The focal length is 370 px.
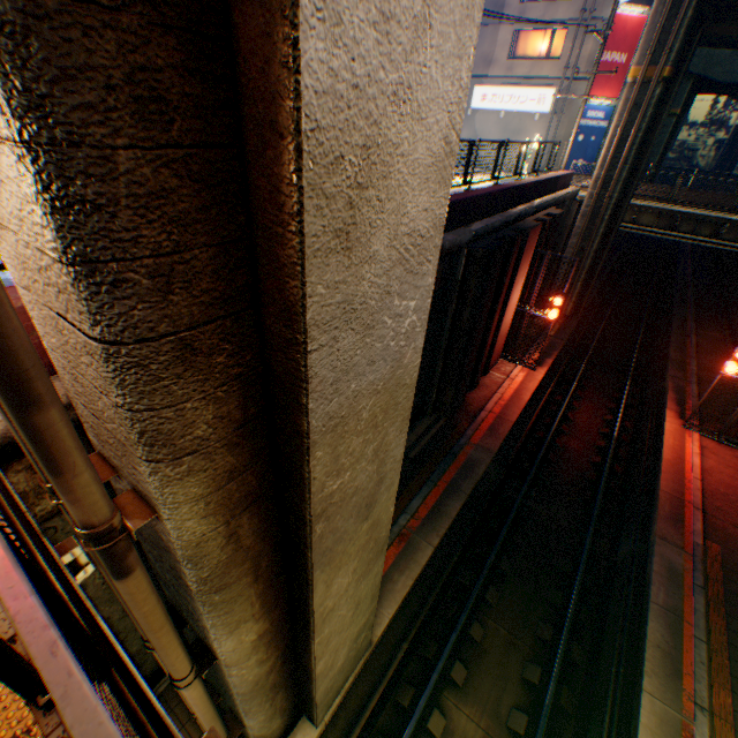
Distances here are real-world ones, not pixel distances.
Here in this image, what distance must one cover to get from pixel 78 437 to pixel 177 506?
74cm

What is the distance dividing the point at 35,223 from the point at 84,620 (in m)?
2.06

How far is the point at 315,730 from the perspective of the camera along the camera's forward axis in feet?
20.6

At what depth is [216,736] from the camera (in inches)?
81.4

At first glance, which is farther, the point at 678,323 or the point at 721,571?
the point at 678,323

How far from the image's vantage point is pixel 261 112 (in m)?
1.58

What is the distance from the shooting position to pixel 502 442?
42.1 ft

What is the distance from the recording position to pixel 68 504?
2.11m

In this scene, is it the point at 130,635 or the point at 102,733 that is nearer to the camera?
the point at 102,733

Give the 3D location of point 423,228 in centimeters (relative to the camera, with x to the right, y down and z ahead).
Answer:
(39, -99, 261)

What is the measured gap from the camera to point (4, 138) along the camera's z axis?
133cm

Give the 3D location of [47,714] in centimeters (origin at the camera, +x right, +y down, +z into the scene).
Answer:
(-149, 161, 172)

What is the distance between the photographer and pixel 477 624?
8.78 m

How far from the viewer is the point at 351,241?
2012 millimetres

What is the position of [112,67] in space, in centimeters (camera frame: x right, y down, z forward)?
(-87, -103, 126)

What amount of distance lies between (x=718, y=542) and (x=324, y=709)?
10.8 meters

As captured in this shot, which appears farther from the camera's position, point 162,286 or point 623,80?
point 623,80

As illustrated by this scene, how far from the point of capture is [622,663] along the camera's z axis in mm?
7918

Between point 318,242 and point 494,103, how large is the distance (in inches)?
1360

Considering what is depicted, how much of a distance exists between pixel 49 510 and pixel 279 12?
488 centimetres

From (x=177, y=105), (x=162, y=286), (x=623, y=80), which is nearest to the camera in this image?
(x=177, y=105)

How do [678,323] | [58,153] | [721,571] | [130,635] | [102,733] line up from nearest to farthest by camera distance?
[102,733] < [58,153] < [130,635] < [721,571] < [678,323]

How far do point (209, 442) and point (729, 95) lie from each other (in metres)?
49.1
